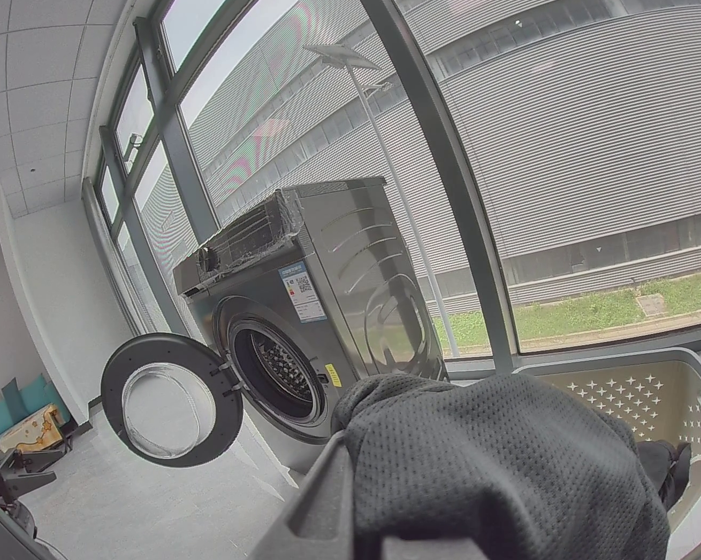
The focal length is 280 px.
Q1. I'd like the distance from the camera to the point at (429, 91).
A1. 70.5 cm

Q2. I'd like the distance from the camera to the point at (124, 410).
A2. 67.6 cm

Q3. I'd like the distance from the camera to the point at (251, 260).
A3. 53.0 cm

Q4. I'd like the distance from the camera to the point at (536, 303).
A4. 87.7 cm

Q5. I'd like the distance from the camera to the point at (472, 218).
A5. 77.2 cm

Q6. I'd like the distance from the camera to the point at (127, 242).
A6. 300.9 cm

